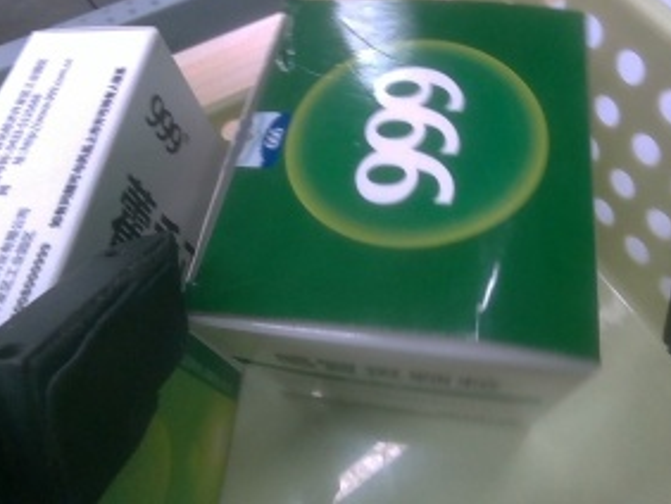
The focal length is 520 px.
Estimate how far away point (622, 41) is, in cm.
12.5
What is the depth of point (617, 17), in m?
0.12
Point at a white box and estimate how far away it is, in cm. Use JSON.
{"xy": [89, 169], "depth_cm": 9.0}
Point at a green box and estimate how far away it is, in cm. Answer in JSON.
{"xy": [396, 276], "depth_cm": 9.4}
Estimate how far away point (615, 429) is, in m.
0.15
